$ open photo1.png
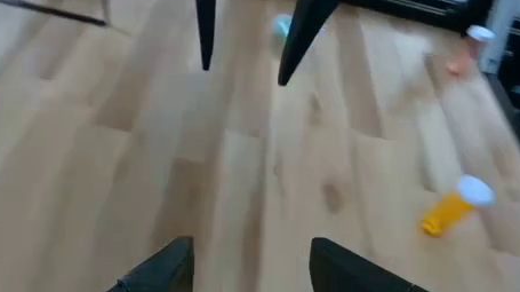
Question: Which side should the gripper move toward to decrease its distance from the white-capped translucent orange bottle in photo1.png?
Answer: right

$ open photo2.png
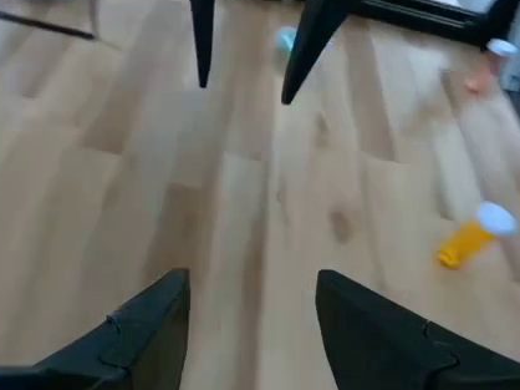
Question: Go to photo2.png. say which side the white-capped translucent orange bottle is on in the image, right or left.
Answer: right

